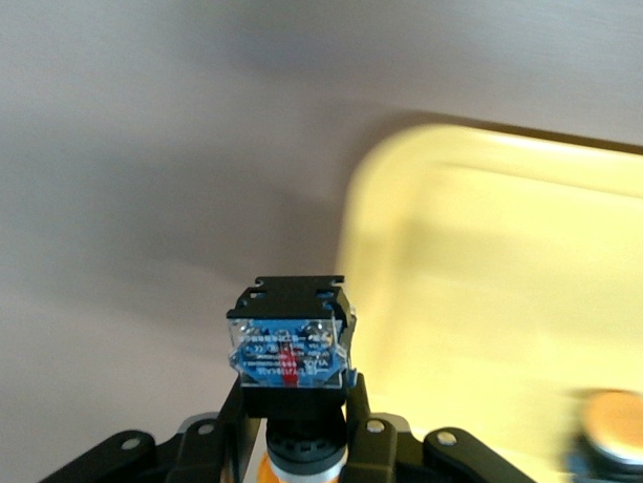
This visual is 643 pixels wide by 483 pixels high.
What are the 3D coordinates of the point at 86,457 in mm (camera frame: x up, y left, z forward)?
(-55, 60, 104)

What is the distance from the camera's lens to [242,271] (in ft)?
0.794

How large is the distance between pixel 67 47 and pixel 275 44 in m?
0.105

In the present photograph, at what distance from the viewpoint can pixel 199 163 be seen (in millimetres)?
213

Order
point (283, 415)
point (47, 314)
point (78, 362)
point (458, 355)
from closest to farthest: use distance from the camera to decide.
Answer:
point (283, 415) < point (458, 355) < point (47, 314) < point (78, 362)

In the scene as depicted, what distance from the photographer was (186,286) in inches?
10.14

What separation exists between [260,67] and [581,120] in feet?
0.455

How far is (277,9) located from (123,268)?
0.597 feet

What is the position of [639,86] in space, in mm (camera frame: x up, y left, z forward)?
(60, -124, 155)

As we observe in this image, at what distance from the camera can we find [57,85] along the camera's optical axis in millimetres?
209

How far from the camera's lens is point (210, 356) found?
0.936ft

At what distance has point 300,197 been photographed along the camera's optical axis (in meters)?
0.210

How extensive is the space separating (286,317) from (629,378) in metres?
0.219

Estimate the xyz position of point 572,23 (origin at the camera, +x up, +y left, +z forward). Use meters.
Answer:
(0.082, -0.094, 0.151)

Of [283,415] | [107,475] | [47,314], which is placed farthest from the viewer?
[47,314]

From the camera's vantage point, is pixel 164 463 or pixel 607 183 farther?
pixel 607 183

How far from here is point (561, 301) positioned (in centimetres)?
20.9

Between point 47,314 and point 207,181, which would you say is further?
point 47,314

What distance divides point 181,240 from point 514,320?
195mm

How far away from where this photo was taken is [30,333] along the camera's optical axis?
31.6cm

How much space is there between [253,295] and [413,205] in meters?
0.099

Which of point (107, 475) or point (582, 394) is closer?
point (107, 475)

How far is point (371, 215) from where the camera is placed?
192 mm
